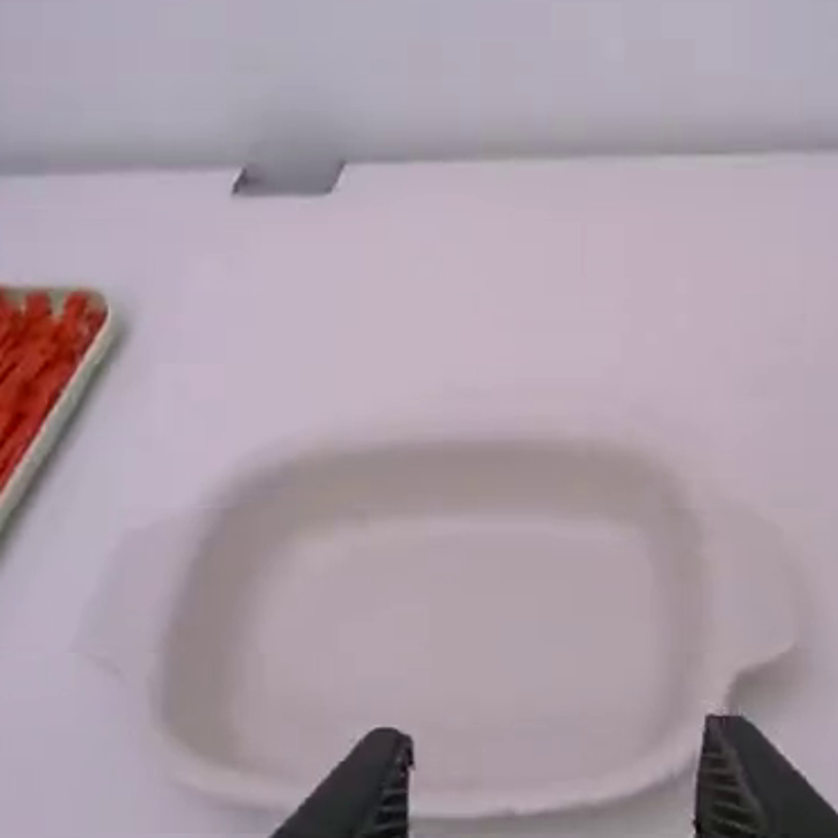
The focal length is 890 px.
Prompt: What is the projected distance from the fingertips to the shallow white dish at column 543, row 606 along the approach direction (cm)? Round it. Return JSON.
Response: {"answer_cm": 20}

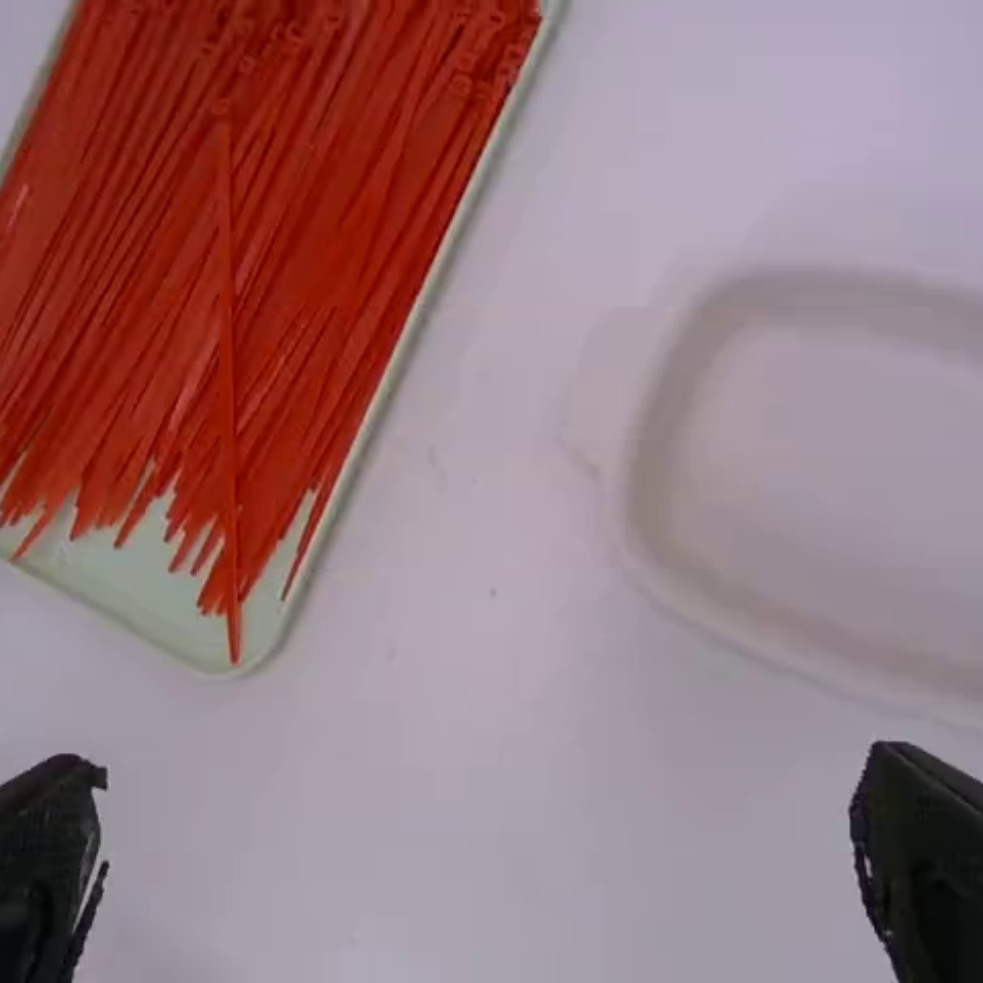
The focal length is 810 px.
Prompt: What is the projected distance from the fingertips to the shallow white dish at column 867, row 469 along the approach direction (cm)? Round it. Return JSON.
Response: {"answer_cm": 21}

